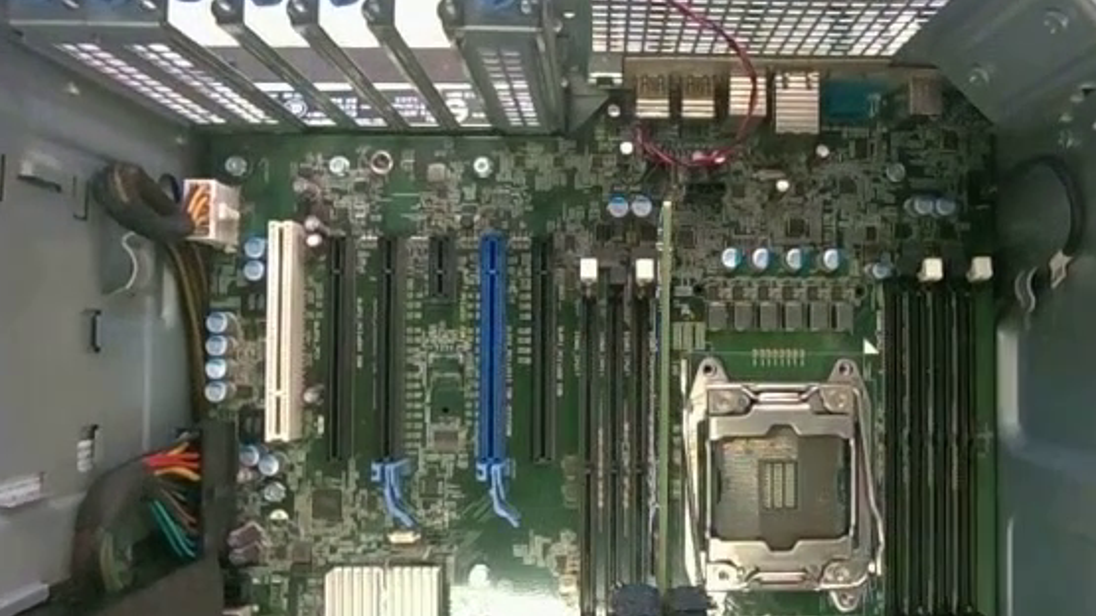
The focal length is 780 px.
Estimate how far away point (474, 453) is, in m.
0.313
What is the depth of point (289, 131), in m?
0.314
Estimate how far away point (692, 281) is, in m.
0.318
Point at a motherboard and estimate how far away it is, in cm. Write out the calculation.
Location: (530, 376)
Edges: (242, 440), (991, 398)
Size in the image = √((991 - 242)² + (440 - 398)²) = 750 px
Actual size ≈ 30.5 cm
Distance from the camera = focal length · actual size / size in the image = 780 · 30.5 / 750 = 31.7 cm
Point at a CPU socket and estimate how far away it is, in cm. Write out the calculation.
Location: (784, 518)
Edges: (782, 384), (782, 589)
Size in the image = 589 - 384 = 205 px
Actual size ≈ 8.2 cm
Distance from the camera = focal length · actual size / size in the image = 780 · 8.2 / 205 = 31.2 cm
